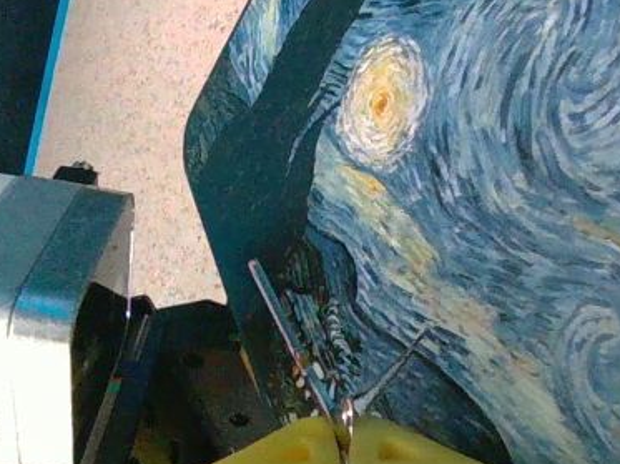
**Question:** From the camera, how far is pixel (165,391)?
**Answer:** About 17.3cm.

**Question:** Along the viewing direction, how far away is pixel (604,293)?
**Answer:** About 7.7cm.

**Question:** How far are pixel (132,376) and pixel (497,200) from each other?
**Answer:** About 10.7cm.

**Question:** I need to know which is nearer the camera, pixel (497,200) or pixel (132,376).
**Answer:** Pixel (497,200).

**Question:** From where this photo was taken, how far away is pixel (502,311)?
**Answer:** About 8.9cm.

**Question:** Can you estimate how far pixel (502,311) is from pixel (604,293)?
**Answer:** About 1.5cm.

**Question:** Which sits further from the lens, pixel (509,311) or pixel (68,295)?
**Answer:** Pixel (68,295).

